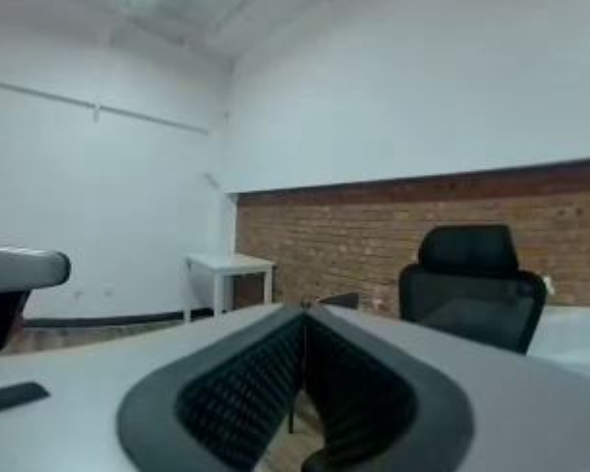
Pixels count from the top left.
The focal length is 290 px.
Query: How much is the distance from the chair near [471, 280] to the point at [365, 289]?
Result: 1.06 m
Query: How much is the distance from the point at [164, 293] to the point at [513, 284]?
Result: 2.94 m
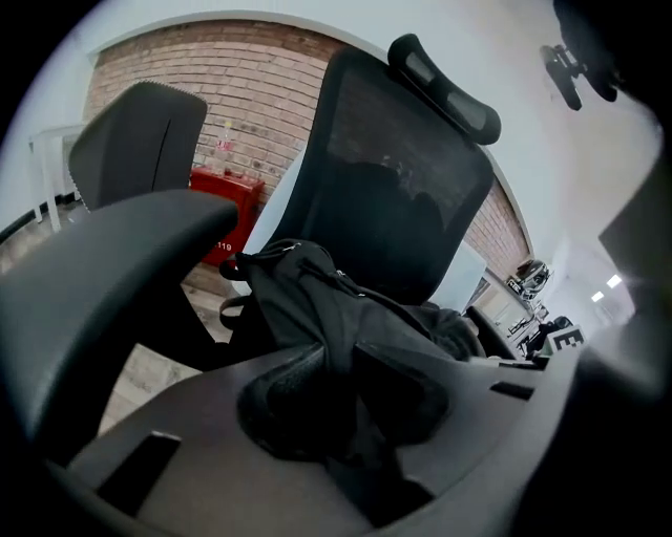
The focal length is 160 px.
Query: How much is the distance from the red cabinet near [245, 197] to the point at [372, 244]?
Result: 0.64 m
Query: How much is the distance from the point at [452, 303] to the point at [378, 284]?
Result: 0.46 m
